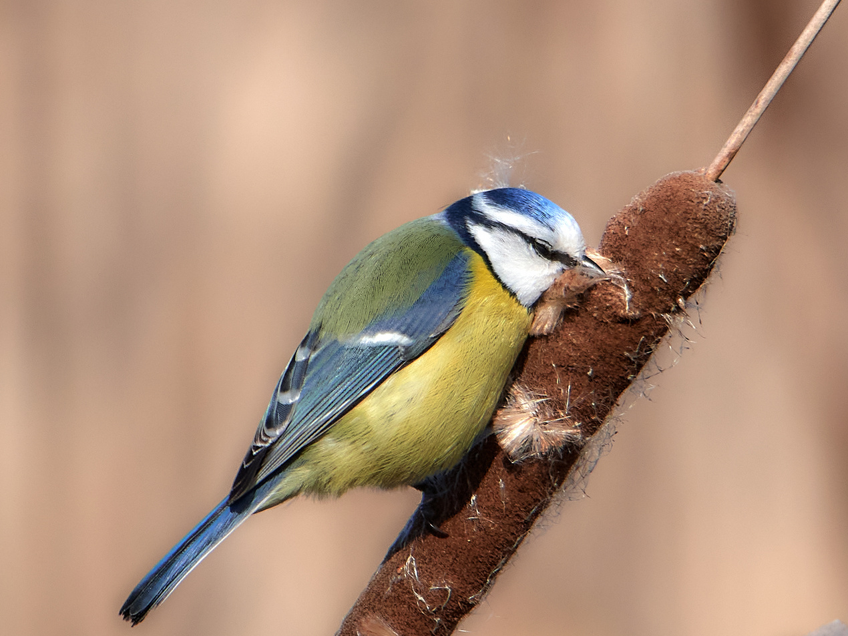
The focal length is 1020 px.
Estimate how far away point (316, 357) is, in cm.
18.3
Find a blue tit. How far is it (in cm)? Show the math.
Location: (396, 363)
Edge pixels: (133, 622), (555, 204)
Span in the image = sqrt((555 - 133)^2 + (622 - 204)^2) = 594 px
Actual span ≈ 10.3 cm
Depth = focal length * actual span / span in the image = 1020 * 10.3 / 594 = 17.7 cm
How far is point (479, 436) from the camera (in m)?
0.169
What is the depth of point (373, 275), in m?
0.184
